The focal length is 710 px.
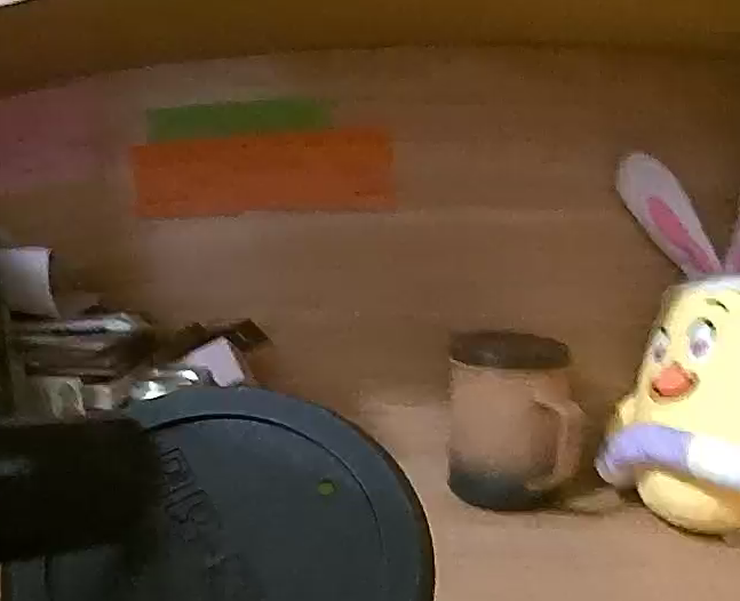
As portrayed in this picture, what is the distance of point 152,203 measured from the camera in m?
0.56

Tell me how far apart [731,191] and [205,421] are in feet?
1.82

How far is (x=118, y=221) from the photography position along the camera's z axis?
559 mm

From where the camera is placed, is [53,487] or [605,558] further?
[605,558]

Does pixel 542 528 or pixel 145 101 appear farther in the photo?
pixel 145 101

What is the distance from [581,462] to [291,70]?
38.9 cm

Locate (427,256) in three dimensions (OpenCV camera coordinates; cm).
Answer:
(4.5, -3.5, 55.8)

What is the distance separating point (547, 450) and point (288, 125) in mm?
309

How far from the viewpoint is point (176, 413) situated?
11.3 cm

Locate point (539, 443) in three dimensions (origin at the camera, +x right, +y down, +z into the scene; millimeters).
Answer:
(118, 93, 470)

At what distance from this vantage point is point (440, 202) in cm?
55.2

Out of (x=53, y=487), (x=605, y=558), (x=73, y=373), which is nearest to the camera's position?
(x=53, y=487)

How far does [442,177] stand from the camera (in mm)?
549

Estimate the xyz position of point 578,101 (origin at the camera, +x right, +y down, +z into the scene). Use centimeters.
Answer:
(16.9, -16.2, 53.5)

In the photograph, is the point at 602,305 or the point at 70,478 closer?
the point at 70,478

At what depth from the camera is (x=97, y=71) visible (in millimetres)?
536

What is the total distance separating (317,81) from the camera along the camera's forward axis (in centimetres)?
54.0

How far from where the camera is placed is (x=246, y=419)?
0.370 feet

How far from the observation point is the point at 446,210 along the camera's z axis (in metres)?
0.55

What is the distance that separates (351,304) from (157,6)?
0.28 m

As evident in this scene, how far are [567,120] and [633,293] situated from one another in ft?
0.47

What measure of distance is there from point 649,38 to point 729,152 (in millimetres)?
122

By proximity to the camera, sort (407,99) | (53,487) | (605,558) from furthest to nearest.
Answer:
(407,99), (605,558), (53,487)
